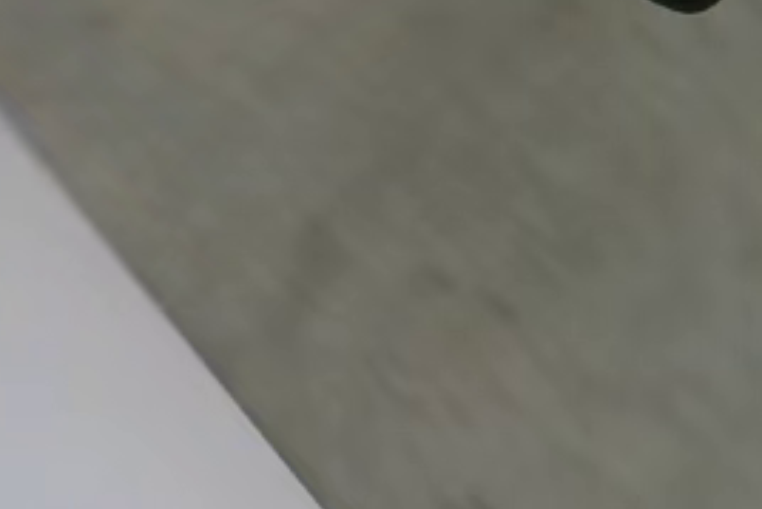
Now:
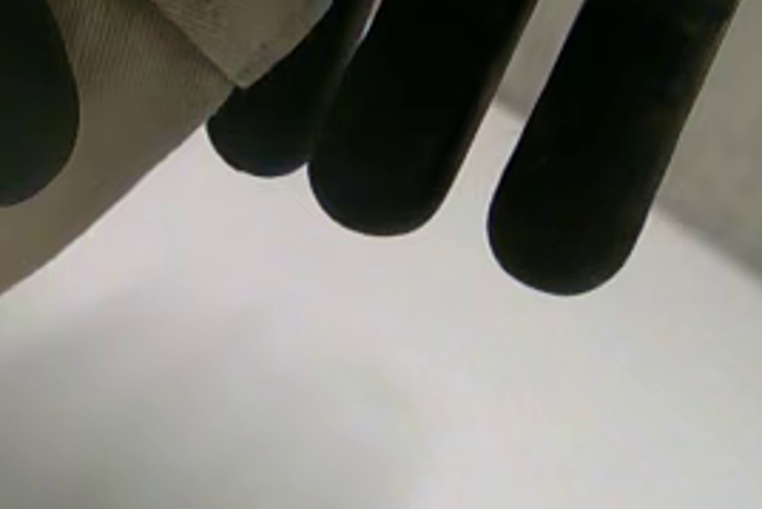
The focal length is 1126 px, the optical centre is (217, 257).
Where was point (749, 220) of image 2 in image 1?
out of view
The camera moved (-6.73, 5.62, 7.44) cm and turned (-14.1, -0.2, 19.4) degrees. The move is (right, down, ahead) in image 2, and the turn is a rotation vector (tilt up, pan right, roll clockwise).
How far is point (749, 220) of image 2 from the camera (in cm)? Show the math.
In image 1: out of view, so can't triangulate
Depth ≈ 60.8 cm
